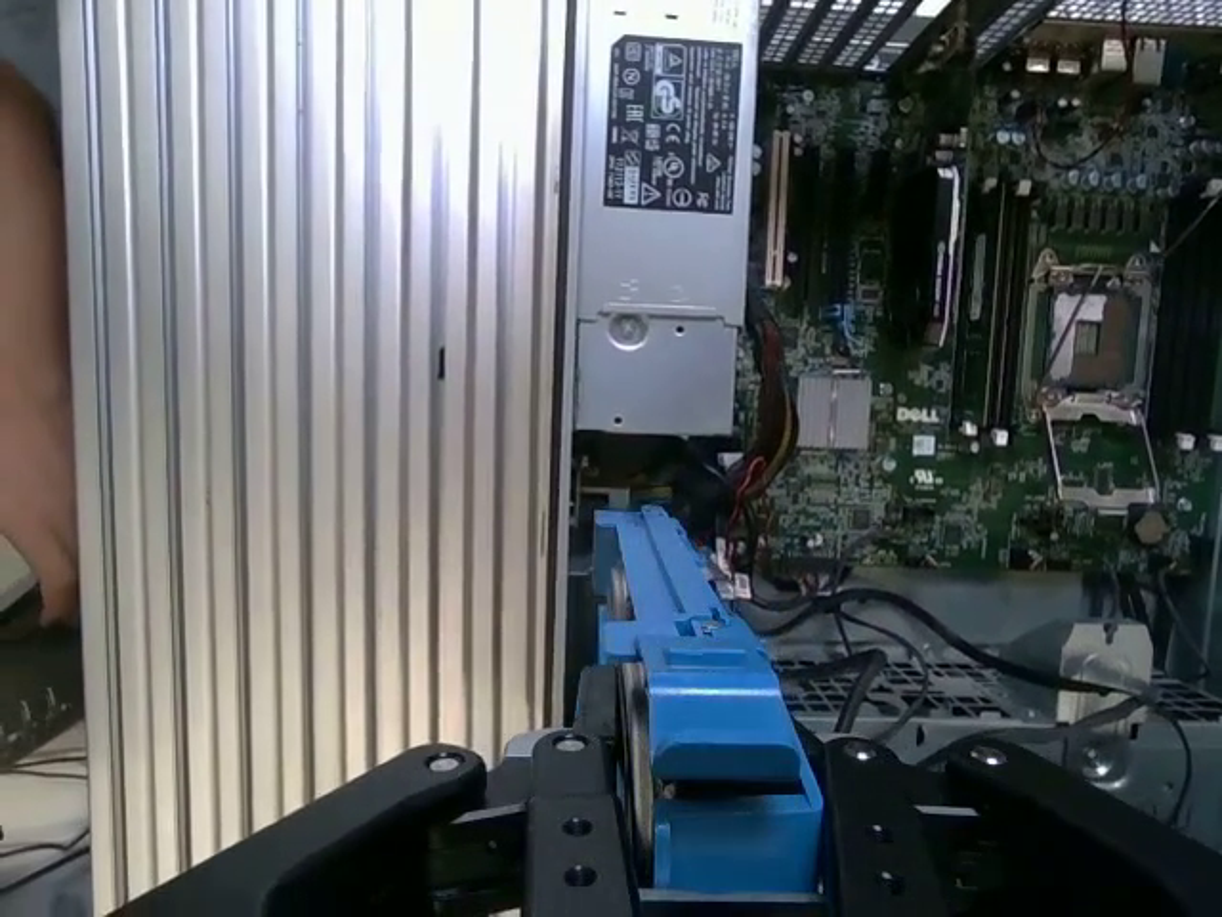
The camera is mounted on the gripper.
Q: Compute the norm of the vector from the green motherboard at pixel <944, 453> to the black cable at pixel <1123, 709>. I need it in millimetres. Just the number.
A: 165
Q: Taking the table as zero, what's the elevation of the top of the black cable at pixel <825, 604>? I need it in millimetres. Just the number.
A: 115
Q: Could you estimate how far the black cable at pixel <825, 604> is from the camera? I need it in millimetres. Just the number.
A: 463
